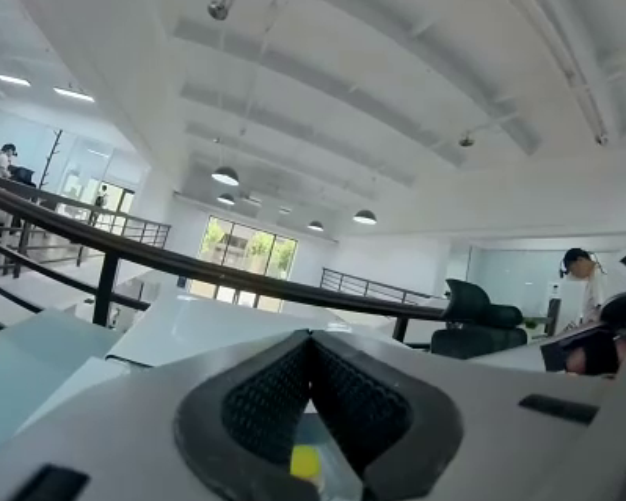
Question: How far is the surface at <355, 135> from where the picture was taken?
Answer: Looks like 4.23 m.

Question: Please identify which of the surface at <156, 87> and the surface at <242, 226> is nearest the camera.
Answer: The surface at <156, 87> is closest.

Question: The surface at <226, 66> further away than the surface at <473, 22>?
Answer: Yes.

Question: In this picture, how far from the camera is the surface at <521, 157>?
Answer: Maybe 3.13 m.

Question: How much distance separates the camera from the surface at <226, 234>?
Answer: I'd say 5.60 m.

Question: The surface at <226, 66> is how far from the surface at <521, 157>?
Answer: I'd say 5.25 m.

